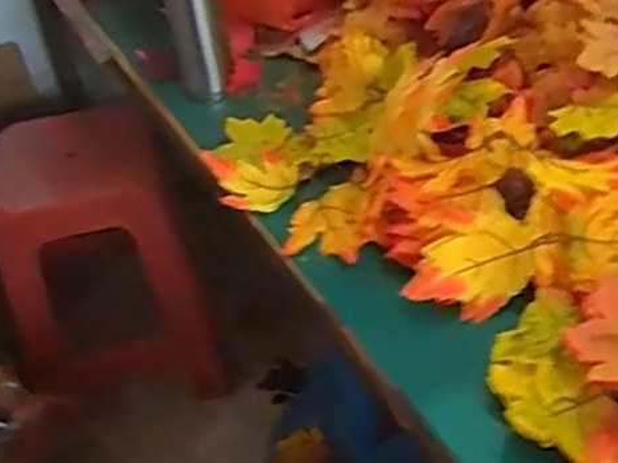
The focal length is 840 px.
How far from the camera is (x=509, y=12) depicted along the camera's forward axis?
883 mm

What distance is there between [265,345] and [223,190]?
77.6 centimetres

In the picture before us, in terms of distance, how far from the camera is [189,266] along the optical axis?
147.2cm

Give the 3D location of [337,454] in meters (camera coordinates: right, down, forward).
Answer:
(0.044, 0.345, 1.297)

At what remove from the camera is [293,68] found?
3.399 ft

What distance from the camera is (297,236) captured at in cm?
77.5

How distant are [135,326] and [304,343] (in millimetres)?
324

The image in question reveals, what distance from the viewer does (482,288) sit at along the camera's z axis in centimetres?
67.9

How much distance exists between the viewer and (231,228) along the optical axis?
139.7 centimetres

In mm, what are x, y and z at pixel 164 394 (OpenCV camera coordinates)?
(-282, 319, 1634)

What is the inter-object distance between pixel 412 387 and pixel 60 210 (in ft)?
2.654

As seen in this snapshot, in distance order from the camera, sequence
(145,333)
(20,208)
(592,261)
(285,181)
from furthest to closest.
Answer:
(145,333) > (20,208) > (285,181) > (592,261)

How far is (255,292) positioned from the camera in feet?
4.940

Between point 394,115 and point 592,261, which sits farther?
point 394,115

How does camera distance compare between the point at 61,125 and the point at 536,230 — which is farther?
the point at 61,125

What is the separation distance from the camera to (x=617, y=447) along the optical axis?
56.2 centimetres

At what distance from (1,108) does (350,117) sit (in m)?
1.291

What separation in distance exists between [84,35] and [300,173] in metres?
0.517

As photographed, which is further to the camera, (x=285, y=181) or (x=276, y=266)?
(x=276, y=266)

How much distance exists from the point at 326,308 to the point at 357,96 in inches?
9.68

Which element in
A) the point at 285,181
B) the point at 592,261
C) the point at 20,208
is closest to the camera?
the point at 592,261

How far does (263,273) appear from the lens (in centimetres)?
147.4

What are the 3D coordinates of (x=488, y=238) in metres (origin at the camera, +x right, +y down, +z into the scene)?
(0.144, 0.006, 0.675)
